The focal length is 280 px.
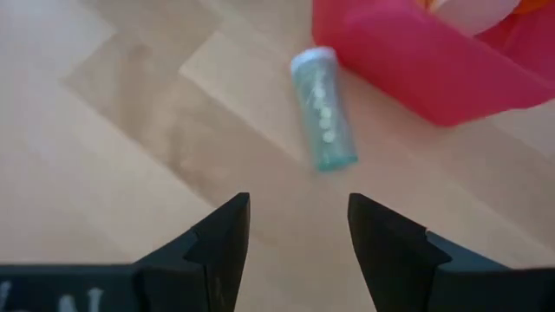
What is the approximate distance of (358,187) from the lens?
0.156 meters

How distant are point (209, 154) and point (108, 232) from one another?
66mm

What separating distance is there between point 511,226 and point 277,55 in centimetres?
16.9

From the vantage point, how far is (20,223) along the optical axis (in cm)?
14.3

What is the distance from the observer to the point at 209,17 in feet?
0.601

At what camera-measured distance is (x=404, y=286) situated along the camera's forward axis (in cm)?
6.8

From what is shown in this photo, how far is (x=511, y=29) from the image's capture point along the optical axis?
188 mm

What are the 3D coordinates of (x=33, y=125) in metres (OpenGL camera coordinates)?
(-0.141, 0.017, -0.158)

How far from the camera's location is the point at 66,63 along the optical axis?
16.9 centimetres

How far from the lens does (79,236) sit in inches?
5.63

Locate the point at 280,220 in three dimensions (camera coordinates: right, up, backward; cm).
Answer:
(0.1, -3.5, -15.0)

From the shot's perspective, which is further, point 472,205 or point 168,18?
point 168,18

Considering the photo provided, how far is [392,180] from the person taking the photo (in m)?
0.158

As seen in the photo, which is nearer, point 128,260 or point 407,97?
point 128,260

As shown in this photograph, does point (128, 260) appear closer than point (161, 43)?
Yes

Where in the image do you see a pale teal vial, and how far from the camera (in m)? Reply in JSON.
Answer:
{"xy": [323, 109], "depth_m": 0.150}

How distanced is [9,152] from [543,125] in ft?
1.036

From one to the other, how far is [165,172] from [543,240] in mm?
213
